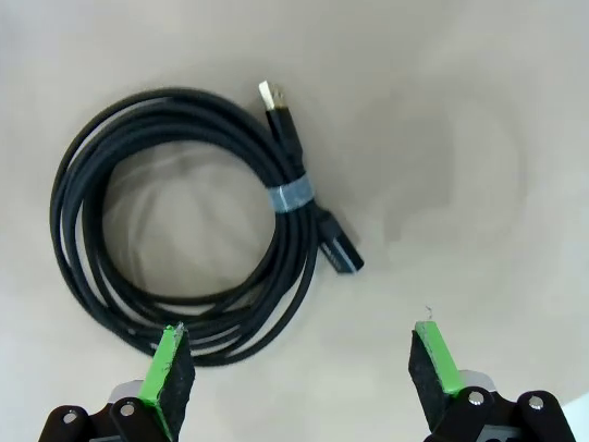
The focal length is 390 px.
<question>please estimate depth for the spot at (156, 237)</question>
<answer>18.7 centimetres</answer>
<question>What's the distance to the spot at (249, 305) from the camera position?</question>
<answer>19.3 centimetres</answer>
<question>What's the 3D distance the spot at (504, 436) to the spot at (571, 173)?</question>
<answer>17.5 centimetres</answer>
